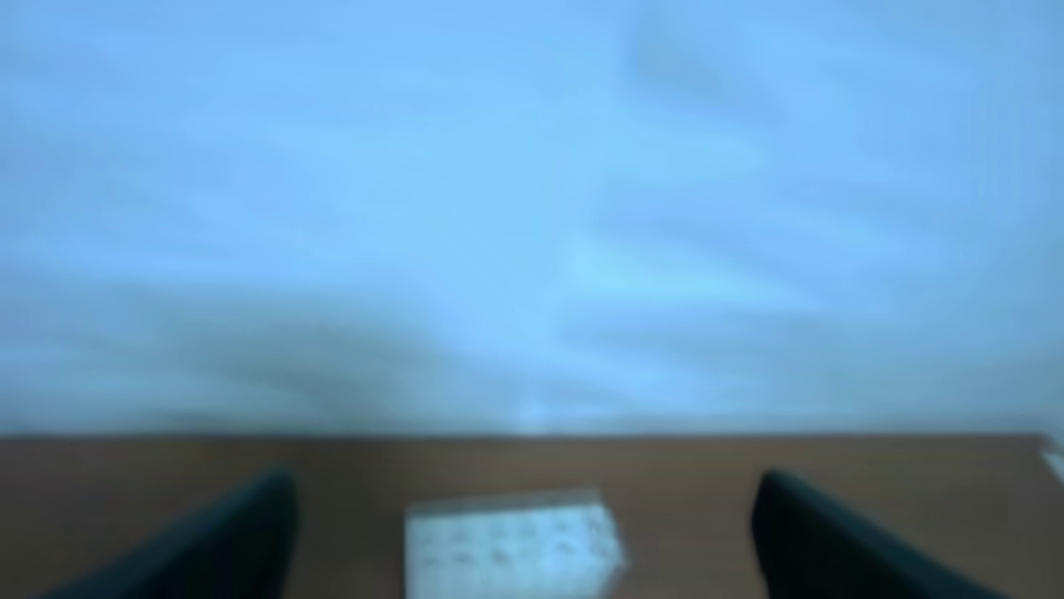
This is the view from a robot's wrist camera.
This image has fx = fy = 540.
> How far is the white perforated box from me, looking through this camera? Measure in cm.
Approx. 45.3 centimeters
